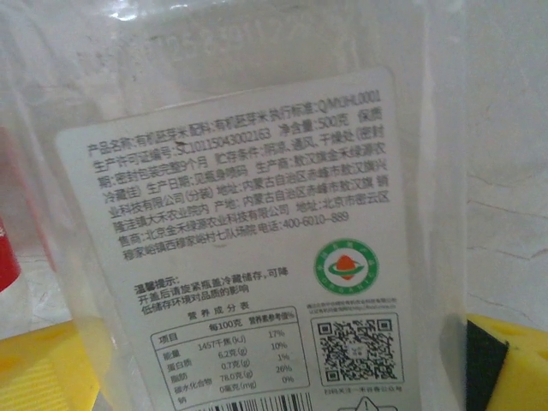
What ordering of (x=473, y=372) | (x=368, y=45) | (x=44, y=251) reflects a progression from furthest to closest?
(x=44, y=251), (x=368, y=45), (x=473, y=372)

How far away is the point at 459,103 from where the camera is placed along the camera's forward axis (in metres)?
0.105

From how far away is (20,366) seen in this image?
6.5 cm

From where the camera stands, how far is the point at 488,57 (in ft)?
0.333

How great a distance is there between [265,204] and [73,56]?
7.5 cm

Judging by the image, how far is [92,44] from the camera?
0.332 feet

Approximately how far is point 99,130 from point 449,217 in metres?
0.117

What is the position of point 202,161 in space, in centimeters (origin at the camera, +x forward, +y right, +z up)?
(9.8, -2.0, 1.3)

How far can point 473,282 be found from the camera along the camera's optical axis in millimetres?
124

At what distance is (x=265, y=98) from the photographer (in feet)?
0.331

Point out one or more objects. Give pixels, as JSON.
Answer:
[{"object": "white printed label", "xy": [249, 241]}]

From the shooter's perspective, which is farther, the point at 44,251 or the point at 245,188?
the point at 44,251

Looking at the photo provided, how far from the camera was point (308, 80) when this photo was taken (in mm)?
103

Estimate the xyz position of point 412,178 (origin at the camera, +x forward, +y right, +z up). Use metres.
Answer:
(0.110, 0.047, 0.009)

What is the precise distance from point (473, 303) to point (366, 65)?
0.096 meters

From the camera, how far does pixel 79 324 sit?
83 mm

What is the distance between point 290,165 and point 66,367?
75mm
